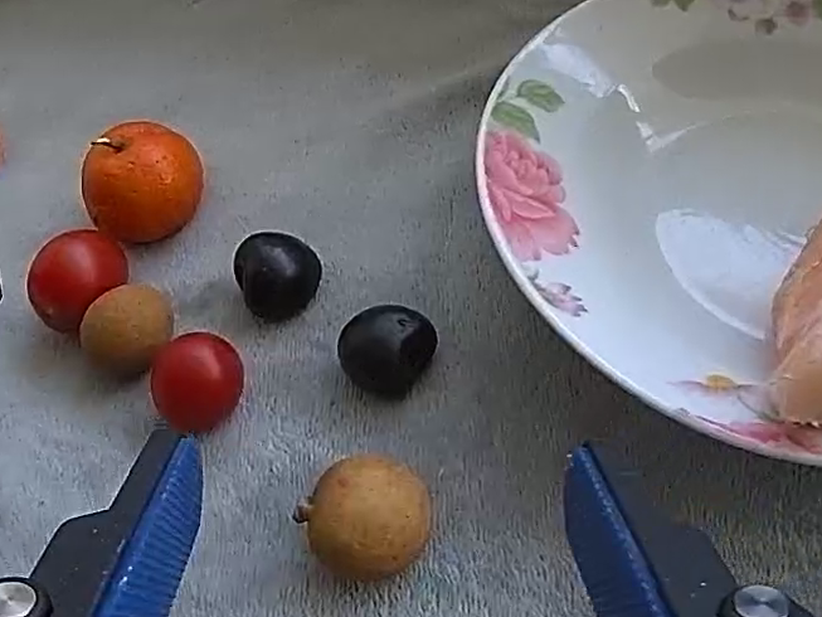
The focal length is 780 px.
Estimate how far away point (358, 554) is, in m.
0.147
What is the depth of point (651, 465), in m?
0.165
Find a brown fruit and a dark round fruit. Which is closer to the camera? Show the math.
Brown fruit: at (366, 513), depth ≈ 14.8 cm
Dark round fruit: at (276, 268), depth ≈ 20.8 cm
Comparison: 14.8 < 20.8
Closer to the camera: brown fruit
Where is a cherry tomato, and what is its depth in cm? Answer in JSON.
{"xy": [72, 268], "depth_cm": 21.5}
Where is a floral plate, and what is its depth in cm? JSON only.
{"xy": [660, 149], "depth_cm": 22.0}
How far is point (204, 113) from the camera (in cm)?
28.7
